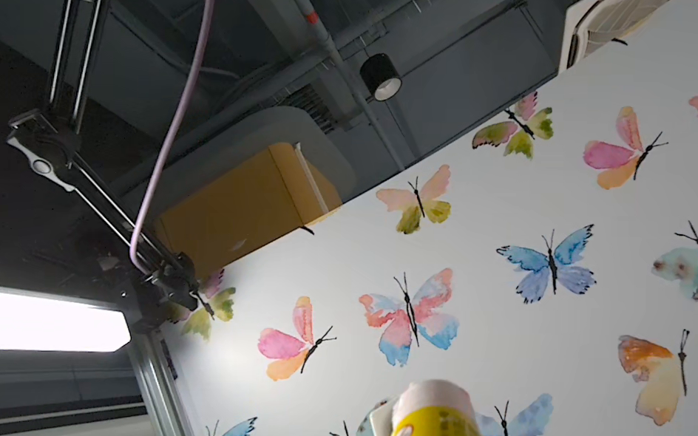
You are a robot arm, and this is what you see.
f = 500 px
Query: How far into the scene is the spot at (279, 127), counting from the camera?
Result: 245.1 centimeters
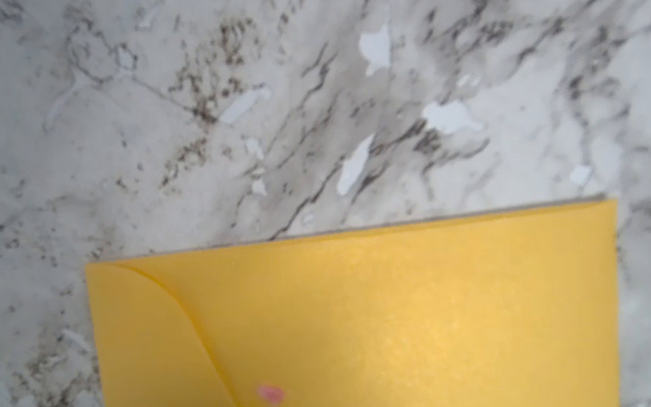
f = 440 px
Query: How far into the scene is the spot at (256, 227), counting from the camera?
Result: 8.9 centimeters
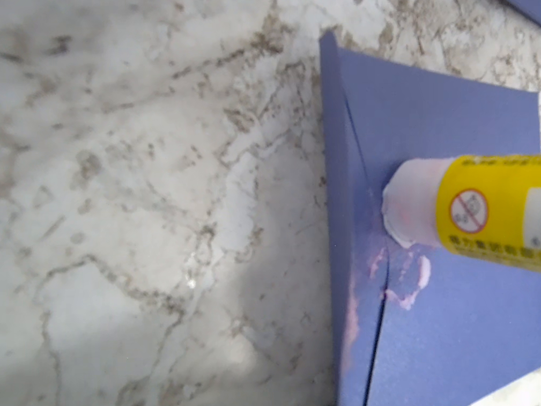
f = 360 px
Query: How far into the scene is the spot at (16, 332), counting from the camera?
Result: 7.2 centimeters
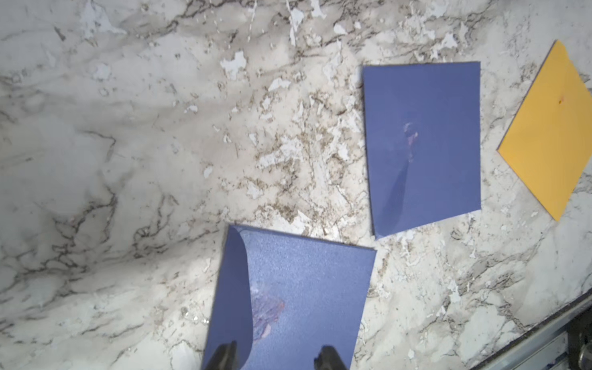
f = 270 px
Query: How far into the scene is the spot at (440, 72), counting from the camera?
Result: 21.5 centimeters
